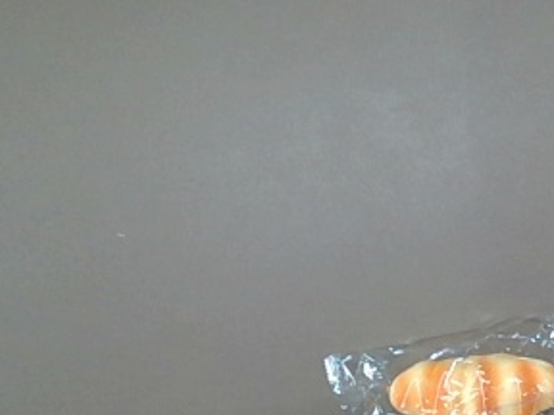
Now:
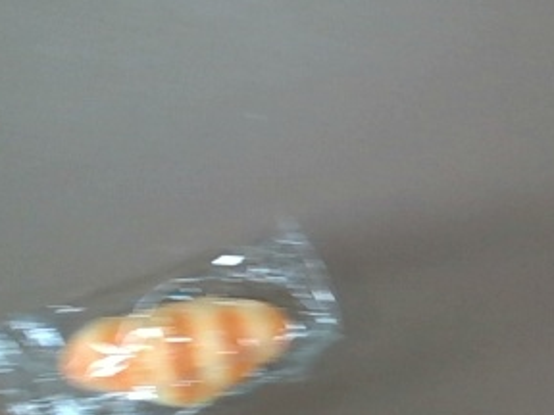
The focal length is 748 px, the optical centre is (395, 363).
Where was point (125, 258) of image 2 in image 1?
[450, 317]
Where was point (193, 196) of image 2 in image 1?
[507, 276]
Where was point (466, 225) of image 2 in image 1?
out of view
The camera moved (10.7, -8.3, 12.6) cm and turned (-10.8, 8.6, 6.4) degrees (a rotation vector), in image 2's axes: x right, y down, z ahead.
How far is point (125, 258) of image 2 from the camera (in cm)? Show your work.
In image 1: (450, 317)
Lens distortion: small
Without the rotation = (450, 317) rotated by (10.8, -8.6, -6.4) degrees = (324, 172)
Disparity in x = 324 - 125 = 199 px
Pixels from centre = 324 - 395 = -71 px
Depth = (focal length × move right - pixels from centre × move ahead) / disparity = (748 × 10.7 - (-71) × 12.6) / 199 = (8003.6 - (-894.6)) / 199 = 8898.2 / 199 = 44.7 cm
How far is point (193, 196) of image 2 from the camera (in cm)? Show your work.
In image 1: (507, 276)
Lens distortion: small
Without the rotation = (507, 276) rotated by (10.8, -8.6, -6.4) degrees = (377, 124)
Disparity in x = 377 - 193 = 184 px
Pixels from centre = 377 - 395 = -18 px
Depth = (focal length × move right - pixels from centre × move ahead) / disparity = (748 × 10.7 - (-18) × 12.6) / 184 = (8003.6 - (-226.8)) / 184 = 8230.4 / 184 = 44.7 cm
